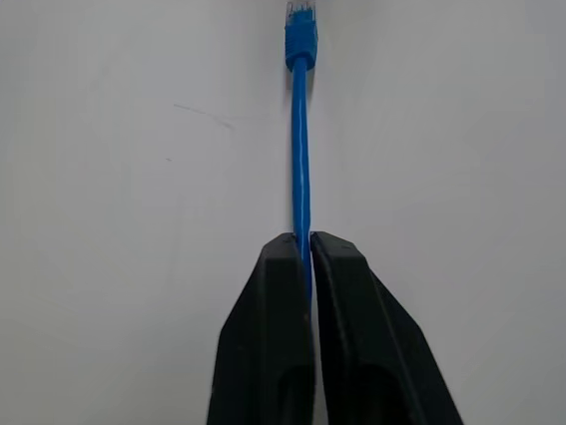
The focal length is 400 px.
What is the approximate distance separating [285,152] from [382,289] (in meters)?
0.079

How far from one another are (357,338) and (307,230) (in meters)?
0.048

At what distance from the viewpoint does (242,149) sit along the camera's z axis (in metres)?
0.140

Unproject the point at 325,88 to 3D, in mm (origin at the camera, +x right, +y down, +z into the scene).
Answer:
(17, -49, 154)

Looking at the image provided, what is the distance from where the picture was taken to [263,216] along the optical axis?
0.130 meters

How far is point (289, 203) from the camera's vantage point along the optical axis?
0.433 feet

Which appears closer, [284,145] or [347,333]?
[347,333]

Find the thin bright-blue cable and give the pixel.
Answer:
[299, 161]

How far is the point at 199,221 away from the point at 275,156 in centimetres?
3.6

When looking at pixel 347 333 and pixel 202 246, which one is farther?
pixel 202 246

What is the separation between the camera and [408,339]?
0.065 m

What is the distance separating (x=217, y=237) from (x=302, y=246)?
0.121 ft

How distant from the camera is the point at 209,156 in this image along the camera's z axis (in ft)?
0.453

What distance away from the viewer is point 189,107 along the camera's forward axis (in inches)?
5.75

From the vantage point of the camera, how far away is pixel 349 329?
0.209 ft

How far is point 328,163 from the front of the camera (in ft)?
0.458

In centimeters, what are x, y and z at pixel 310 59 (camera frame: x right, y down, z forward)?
(1.0, -5.3, 13.6)
